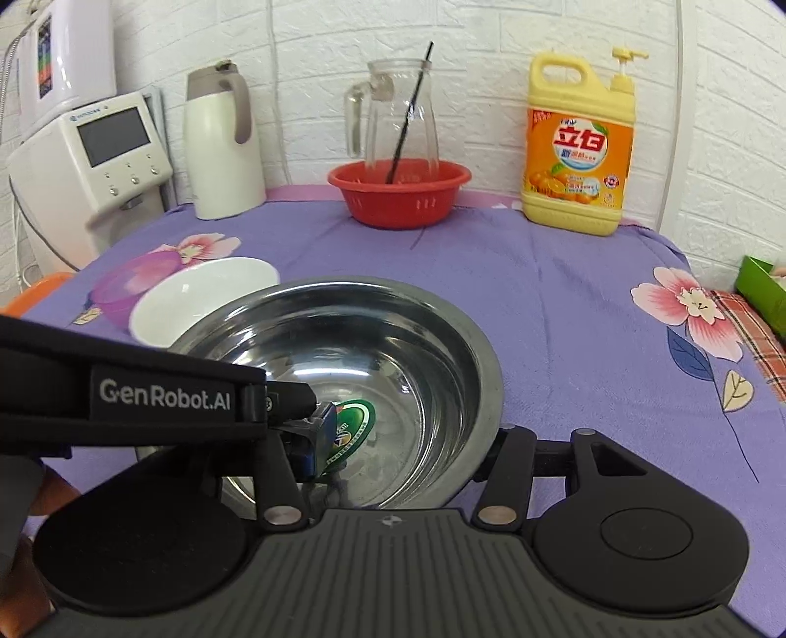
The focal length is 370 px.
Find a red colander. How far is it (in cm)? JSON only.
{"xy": [410, 202], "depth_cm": 39.7}
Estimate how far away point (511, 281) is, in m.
0.322
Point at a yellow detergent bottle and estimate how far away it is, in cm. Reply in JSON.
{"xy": [579, 129], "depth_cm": 35.2}
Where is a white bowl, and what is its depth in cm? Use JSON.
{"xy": [195, 291], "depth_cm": 25.9}
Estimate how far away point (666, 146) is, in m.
0.402
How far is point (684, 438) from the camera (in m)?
0.163
